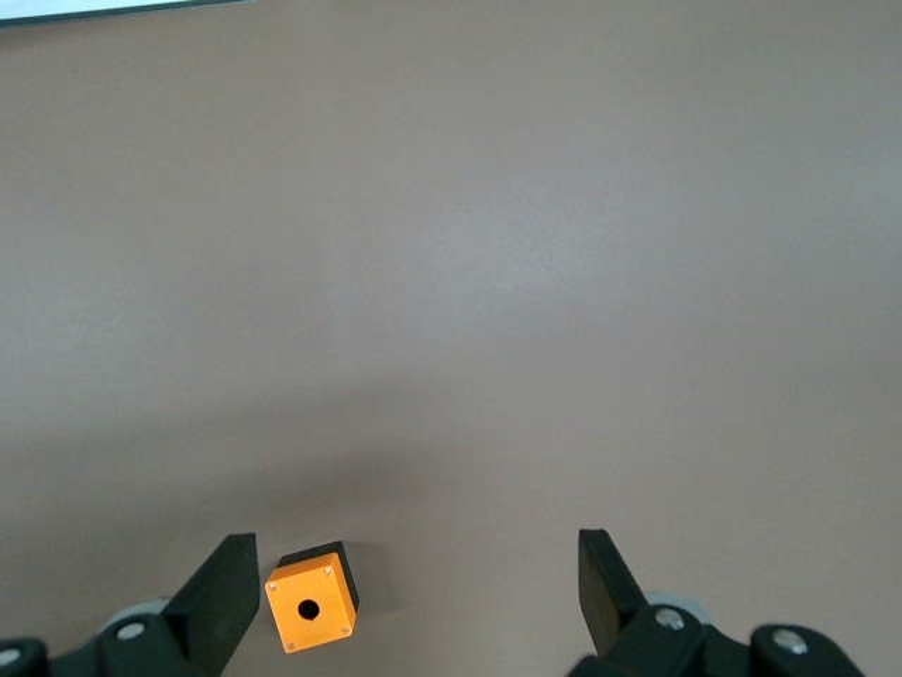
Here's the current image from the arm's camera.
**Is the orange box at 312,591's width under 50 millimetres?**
no

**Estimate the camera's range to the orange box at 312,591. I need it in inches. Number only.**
22

